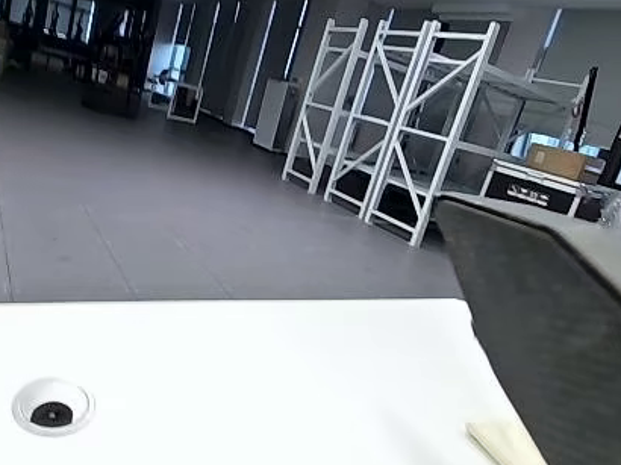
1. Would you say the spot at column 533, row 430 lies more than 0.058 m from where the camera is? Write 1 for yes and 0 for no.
1
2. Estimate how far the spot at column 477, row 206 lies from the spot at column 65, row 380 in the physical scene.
Around 0.390 m
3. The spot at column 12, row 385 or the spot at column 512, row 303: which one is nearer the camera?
The spot at column 512, row 303
